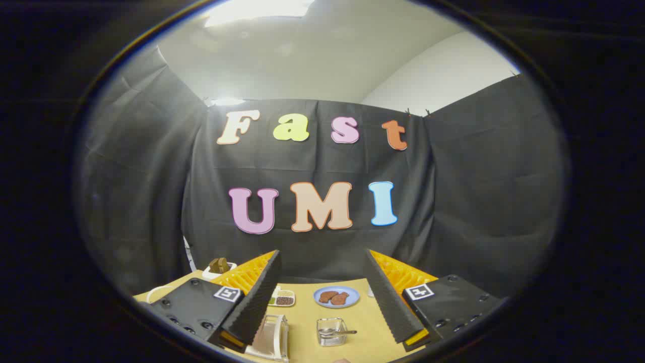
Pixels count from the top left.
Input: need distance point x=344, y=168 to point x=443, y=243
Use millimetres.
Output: 869 mm.
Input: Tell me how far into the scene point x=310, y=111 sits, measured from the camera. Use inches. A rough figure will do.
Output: 41 in.
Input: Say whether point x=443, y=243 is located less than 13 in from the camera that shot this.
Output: No.
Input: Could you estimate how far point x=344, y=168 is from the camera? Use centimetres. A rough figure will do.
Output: 98 cm.
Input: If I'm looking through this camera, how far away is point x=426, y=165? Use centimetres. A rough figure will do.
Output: 101 cm.
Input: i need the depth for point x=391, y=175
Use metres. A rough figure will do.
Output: 1.01 m.
